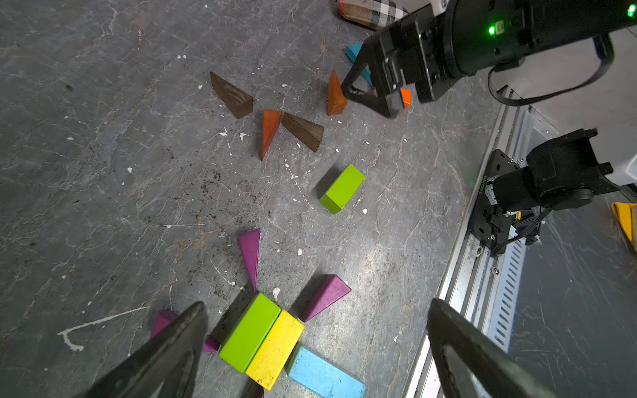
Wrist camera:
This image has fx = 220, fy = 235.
Q: What's the image-vertical offset of the yellow block seen at (266, 365) from the gripper's line in the wrist camera? Use a full sentence.
A: In the eye-in-hand camera, the up/down gap between the gripper's aim and the yellow block seen at (266, 365) is 14.8 cm down.
Q: Which way should the end effector shift to line up with the green rectangular brick seen at (248, 333), left or right? Use a full sentence.
A: With respect to the fingers, the green rectangular brick seen at (248, 333) is located on the left.
Q: Would moving the gripper 3 cm in its pointing direction leave it still before the yellow block seen at (266, 365)?
A: yes
Q: Looking at the image, is the yellow block seen at (266, 365) situated on the gripper's left or right? Use a full sentence.
A: Compared with the jaws, the yellow block seen at (266, 365) is off to the left.
Q: Gripper-frame vertical error to the green rectangular brick seen at (248, 333)? Use a full sentence.
A: In the tool frame, the up-or-down offset from the tool line to the green rectangular brick seen at (248, 333) is 12.6 cm down.
Q: gripper pushed 4.1 cm where it points... still short of the green rectangular brick seen at (248, 333)?
A: yes
